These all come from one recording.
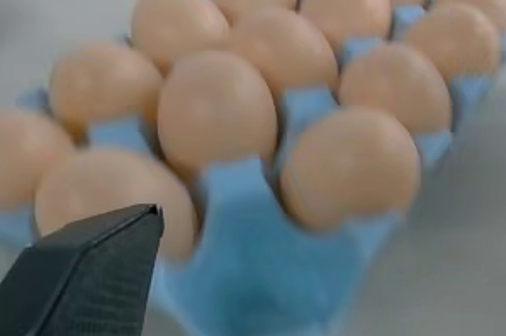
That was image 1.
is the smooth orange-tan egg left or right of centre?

right

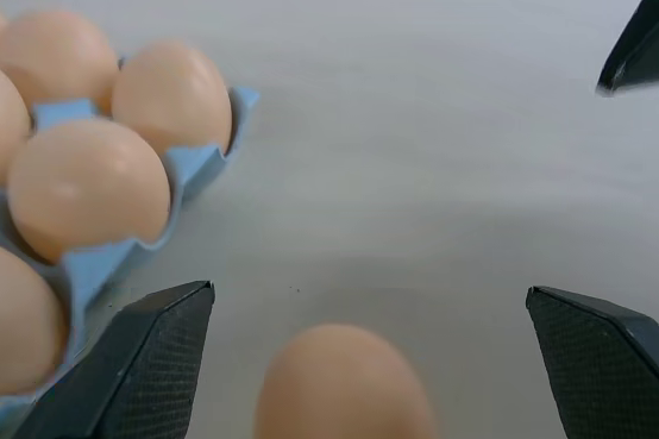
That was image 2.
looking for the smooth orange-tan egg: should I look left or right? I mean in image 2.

left

